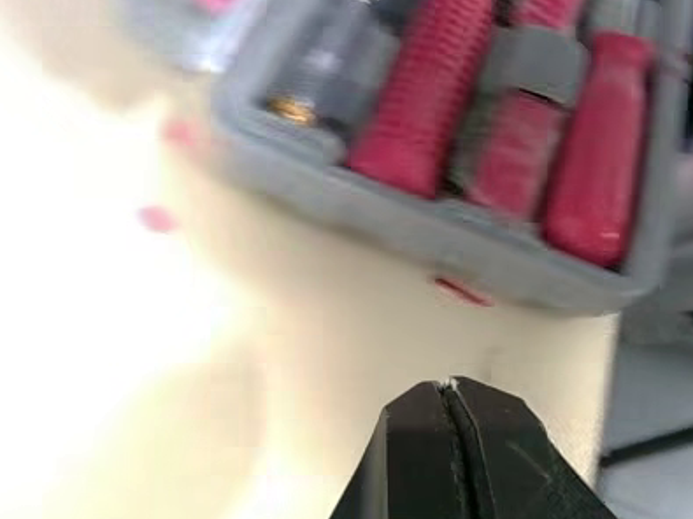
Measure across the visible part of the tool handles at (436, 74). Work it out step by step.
Real size: about 2.2 cm
Endpoints: (395, 59), (470, 87)
Size in pixels = sqrt((470 - 395)^2 + (87 - 59)^2) = 80 px
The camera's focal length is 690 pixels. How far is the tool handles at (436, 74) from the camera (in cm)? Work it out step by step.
Depth = focal length * real size / size in pixels = 690 * 2.2 / 80 = 19.0 cm
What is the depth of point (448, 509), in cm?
6.6
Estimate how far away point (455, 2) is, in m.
0.197
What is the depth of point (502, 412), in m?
0.082
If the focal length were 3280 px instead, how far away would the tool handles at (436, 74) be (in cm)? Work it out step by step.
Depth = focal length * real size / size in pixels = 3280 * 2.2 / 80 = 90.2 cm
